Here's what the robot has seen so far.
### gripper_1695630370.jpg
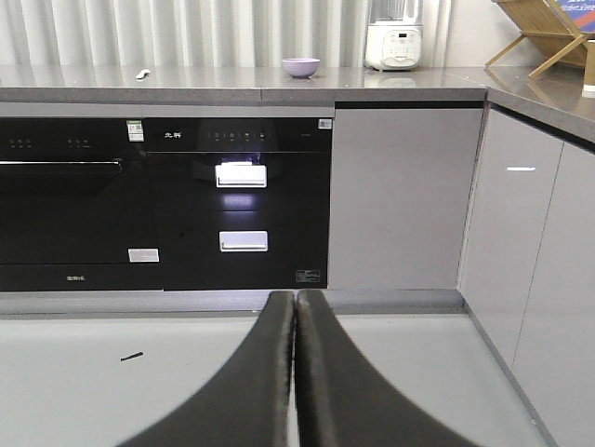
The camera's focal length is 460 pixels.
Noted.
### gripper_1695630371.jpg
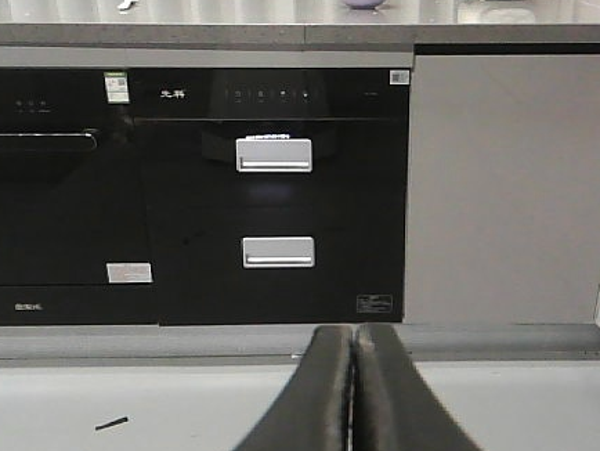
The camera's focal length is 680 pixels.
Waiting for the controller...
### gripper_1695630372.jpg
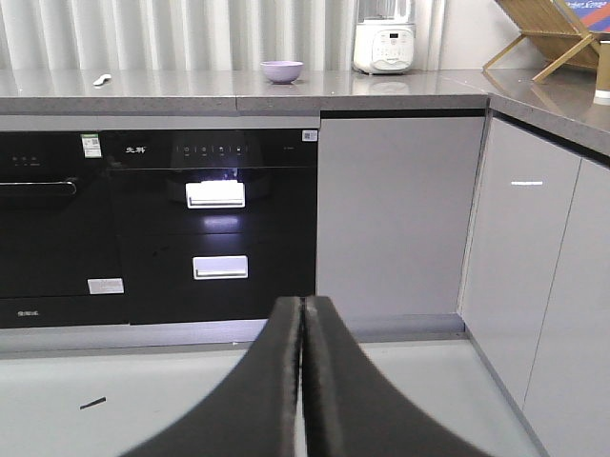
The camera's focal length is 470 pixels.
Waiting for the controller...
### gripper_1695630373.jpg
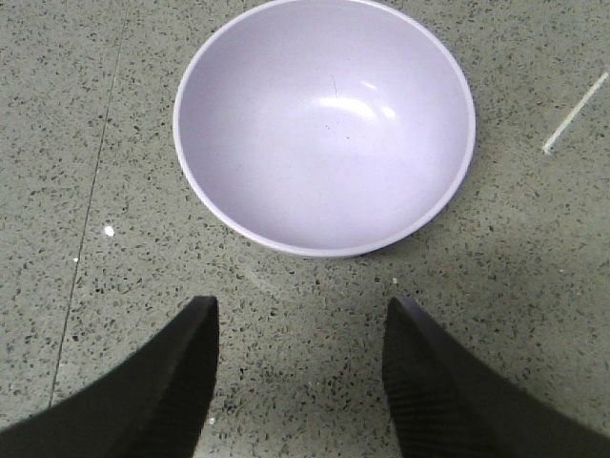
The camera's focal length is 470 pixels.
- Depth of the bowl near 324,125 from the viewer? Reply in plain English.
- The z-distance from the camera to the bowl near 324,125 is 0.26 m.
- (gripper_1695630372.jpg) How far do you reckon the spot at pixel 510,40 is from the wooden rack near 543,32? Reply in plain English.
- Measured point to point, the spot at pixel 510,40 and the wooden rack near 543,32 are 0.26 m apart.
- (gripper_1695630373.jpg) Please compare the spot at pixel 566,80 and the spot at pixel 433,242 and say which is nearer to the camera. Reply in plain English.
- When the spot at pixel 566,80 and the spot at pixel 433,242 are compared by distance to the camera, the closer is the spot at pixel 433,242.
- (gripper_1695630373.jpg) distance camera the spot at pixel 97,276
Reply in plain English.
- In camera coordinates, the spot at pixel 97,276 has a depth of 0.24 m.
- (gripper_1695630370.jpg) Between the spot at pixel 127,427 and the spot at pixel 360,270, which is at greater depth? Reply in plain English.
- Of the spot at pixel 127,427 and the spot at pixel 360,270, the one farther from the camera is the spot at pixel 360,270.
